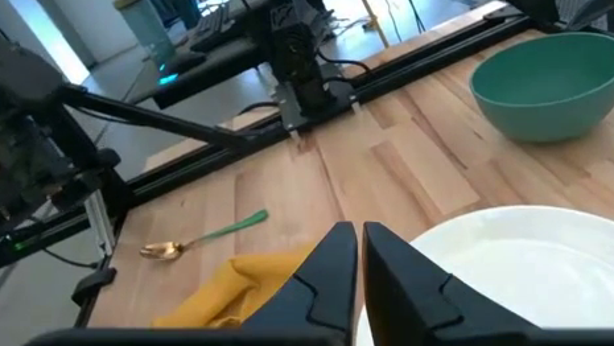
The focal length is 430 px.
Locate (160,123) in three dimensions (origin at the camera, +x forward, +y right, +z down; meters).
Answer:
(0.660, -0.224, -0.076)

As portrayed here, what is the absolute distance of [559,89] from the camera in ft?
1.56

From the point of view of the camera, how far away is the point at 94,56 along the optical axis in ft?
17.48

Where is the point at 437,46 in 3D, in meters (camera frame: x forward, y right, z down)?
(0.710, 0.222, -0.214)

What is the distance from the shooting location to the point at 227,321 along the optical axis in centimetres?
39.9

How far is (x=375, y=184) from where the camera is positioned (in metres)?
0.51

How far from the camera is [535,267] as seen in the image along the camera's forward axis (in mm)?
334

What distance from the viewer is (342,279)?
0.07m

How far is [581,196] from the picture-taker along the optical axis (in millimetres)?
374

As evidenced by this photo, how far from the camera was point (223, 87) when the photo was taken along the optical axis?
1057mm

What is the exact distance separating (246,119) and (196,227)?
271 millimetres

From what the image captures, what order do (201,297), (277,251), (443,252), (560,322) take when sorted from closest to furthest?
(560,322), (443,252), (201,297), (277,251)

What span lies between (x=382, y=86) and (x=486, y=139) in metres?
0.23

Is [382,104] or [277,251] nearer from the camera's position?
[277,251]

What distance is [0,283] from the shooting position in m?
2.56

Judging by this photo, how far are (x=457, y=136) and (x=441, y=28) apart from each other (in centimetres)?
35.7

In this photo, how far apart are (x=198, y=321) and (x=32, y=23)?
555.3 cm

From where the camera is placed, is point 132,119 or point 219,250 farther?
point 132,119

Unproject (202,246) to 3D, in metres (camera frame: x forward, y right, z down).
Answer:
(0.546, -0.131, 0.092)

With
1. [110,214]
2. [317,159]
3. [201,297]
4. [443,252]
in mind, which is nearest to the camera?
[443,252]

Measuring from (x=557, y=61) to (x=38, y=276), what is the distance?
276.6 cm

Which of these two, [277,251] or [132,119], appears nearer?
[277,251]

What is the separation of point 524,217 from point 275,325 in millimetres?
355
